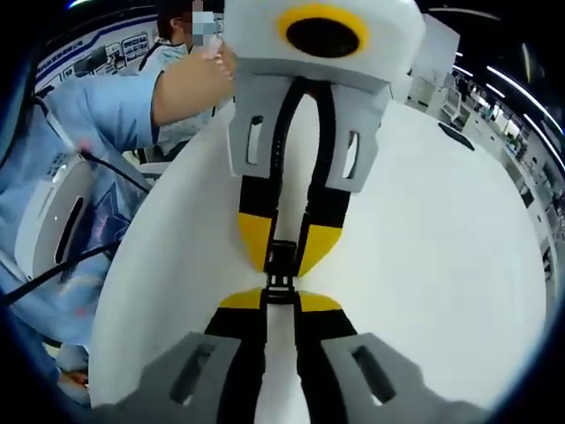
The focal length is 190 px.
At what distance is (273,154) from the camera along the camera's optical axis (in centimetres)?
10.5

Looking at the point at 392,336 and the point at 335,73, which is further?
the point at 392,336

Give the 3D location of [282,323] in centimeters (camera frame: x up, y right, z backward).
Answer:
(-8.5, 0.0, -11.9)

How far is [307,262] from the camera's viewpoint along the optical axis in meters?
0.127

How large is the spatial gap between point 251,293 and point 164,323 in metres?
0.090

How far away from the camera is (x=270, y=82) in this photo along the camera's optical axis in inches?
3.30

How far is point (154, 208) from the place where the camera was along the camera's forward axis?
0.174 metres

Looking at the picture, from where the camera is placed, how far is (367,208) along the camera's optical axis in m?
0.186

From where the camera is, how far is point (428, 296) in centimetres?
12.6

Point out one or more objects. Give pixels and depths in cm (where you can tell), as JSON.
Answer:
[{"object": "buckle", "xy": [280, 272], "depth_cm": 13.9}, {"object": "sleeve", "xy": [96, 115]}]

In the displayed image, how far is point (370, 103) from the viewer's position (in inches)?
3.23

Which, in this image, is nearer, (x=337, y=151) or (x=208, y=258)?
(x=337, y=151)

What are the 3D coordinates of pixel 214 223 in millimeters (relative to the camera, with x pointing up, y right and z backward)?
(-13, -64, -167)

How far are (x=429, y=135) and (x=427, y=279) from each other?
16.20 inches

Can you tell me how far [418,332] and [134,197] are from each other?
1.271 ft

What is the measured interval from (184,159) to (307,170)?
0.165 metres

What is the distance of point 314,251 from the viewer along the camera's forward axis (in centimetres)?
12.2

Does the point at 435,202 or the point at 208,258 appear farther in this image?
the point at 435,202
